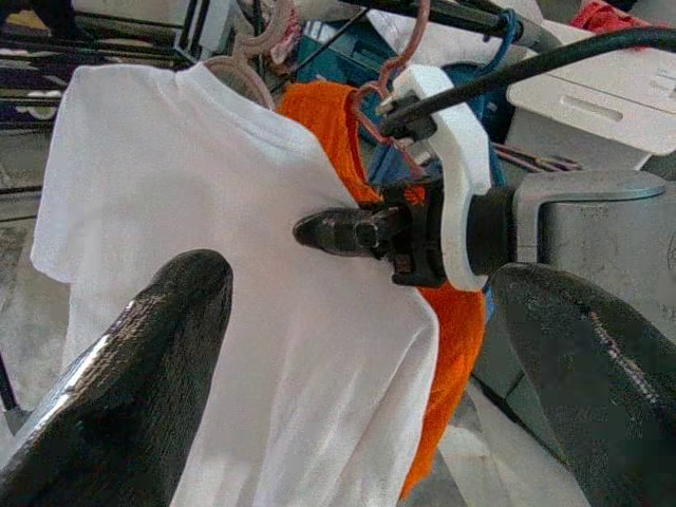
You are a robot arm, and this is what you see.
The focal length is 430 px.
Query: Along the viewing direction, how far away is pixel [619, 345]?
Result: About 2.6in.
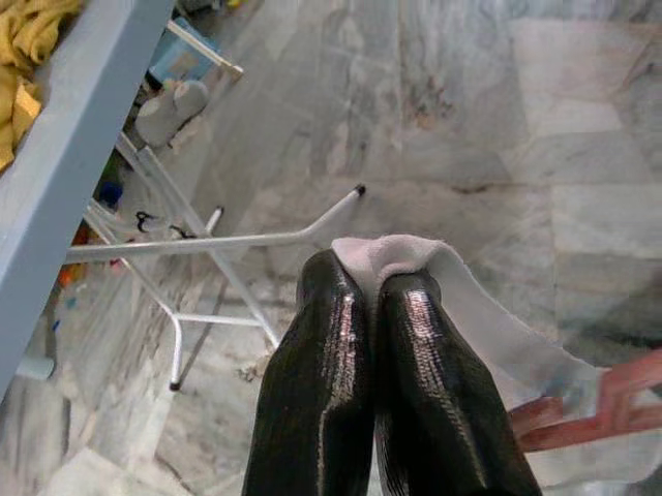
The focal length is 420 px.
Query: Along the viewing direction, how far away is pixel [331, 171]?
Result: About 47.1in.
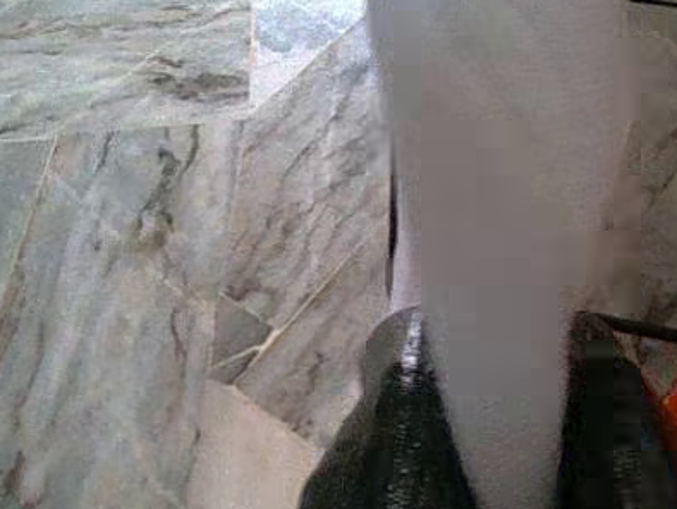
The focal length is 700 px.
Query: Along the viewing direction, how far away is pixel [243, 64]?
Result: About 47.7in.
